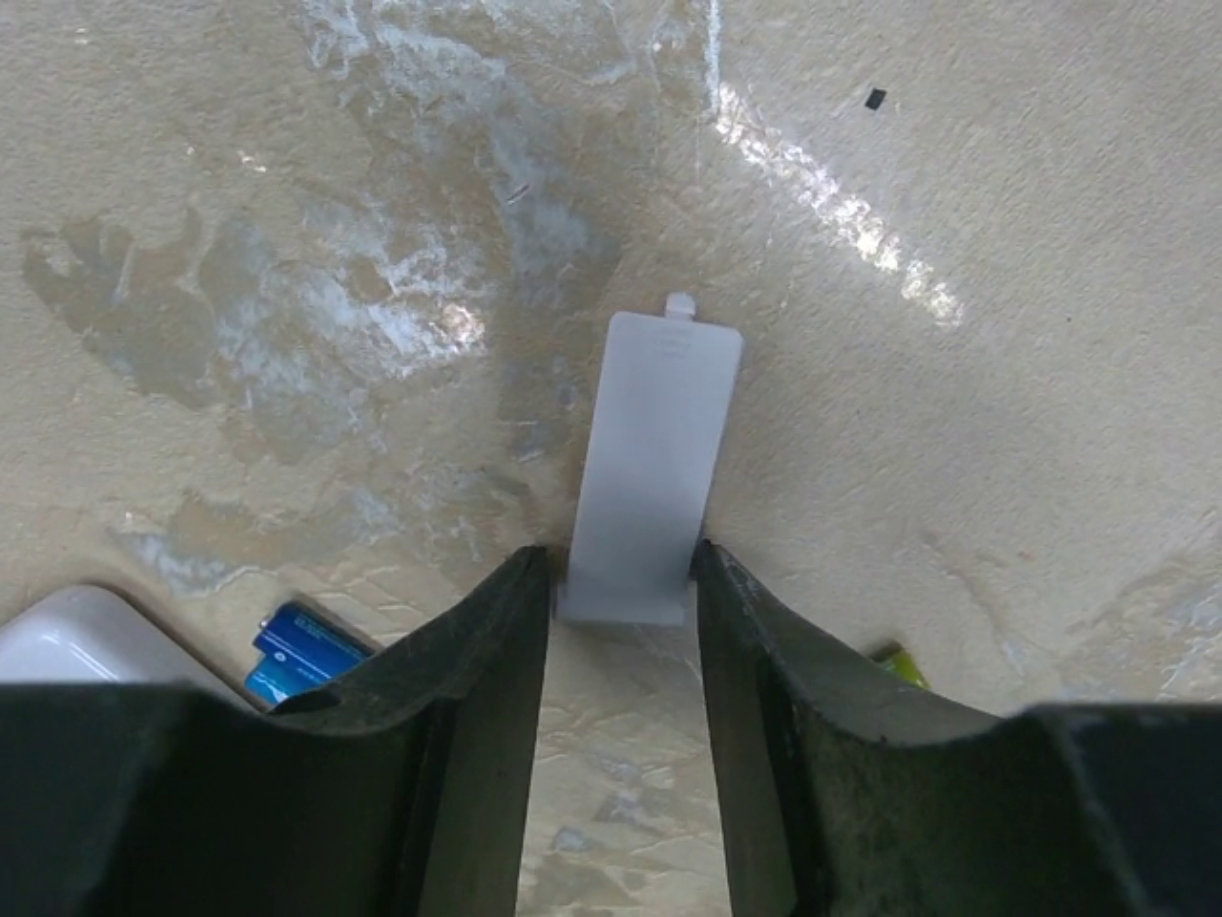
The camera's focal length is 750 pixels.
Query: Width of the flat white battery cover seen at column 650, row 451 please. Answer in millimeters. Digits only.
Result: 24
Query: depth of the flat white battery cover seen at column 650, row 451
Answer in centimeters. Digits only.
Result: 14
